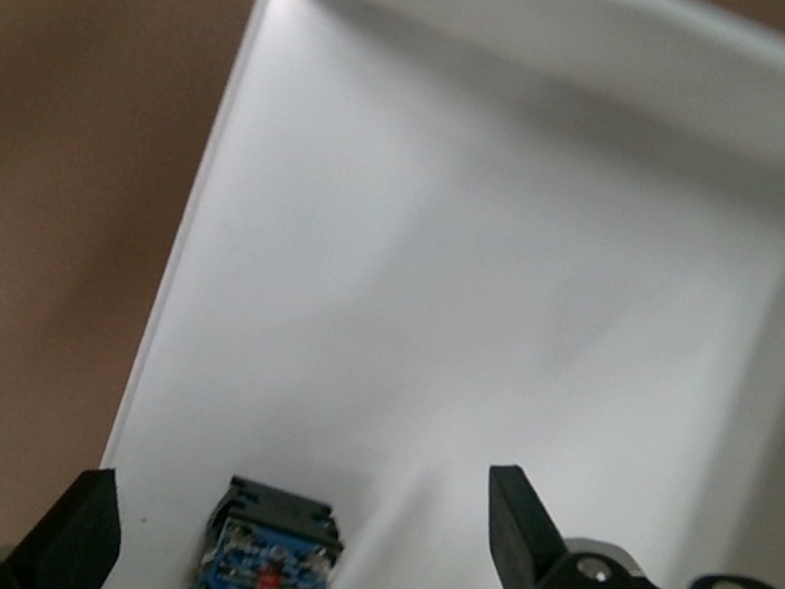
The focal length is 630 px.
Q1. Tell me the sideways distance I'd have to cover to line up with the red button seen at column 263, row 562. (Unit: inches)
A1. left: 0.5 inches

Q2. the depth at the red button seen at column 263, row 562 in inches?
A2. 7.0 inches

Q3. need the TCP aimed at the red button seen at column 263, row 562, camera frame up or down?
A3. down

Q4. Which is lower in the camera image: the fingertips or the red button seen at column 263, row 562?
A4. the red button seen at column 263, row 562

